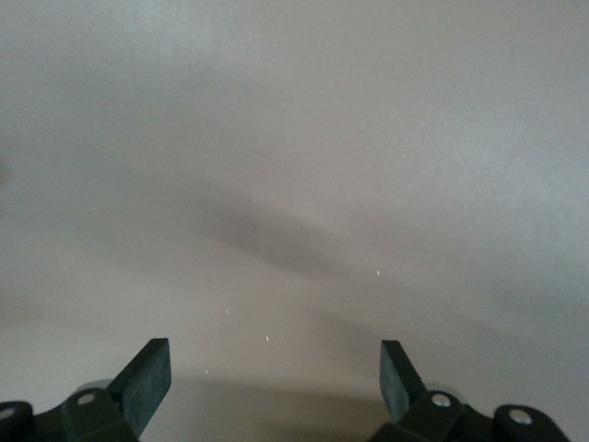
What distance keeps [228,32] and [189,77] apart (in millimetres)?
36

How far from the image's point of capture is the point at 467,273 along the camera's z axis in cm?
23.5

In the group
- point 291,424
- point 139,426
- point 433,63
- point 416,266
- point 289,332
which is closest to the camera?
point 139,426

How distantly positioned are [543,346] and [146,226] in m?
0.288

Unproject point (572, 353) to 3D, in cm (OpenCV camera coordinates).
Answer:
(18.8, 8.8, 24.2)

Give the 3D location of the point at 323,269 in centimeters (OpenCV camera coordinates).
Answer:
(1.8, 3.0, 24.5)

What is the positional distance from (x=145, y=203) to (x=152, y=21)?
4.51 inches

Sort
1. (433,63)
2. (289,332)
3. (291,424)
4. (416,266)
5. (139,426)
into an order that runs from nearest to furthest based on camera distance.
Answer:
1. (139,426)
2. (433,63)
3. (416,266)
4. (289,332)
5. (291,424)

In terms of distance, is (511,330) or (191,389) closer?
(511,330)

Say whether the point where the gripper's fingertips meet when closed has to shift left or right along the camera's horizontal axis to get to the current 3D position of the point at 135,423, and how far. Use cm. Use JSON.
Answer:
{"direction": "left", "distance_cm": 4.4}

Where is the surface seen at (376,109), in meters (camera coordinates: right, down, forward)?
(0.048, -0.070, 0.215)

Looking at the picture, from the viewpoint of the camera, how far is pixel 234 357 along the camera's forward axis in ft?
0.894

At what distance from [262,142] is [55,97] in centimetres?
14.2

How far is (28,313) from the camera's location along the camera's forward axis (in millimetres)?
283

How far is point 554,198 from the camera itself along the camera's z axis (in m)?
0.217

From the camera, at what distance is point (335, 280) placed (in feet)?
0.809

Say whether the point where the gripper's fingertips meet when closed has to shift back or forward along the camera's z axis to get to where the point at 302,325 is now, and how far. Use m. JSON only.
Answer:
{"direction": "forward", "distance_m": 0.094}

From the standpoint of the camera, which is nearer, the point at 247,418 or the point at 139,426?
the point at 139,426

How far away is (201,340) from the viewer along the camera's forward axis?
272 mm

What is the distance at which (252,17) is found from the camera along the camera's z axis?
20.9cm

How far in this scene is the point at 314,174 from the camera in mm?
229

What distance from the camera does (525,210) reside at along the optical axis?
0.723ft

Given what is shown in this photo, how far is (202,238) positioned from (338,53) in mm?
148

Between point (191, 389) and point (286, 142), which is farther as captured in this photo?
point (191, 389)

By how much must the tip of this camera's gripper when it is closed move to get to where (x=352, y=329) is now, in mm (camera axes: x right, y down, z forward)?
(49, 12, 91)

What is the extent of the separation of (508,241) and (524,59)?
0.108 meters

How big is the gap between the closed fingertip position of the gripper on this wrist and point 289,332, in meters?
0.099
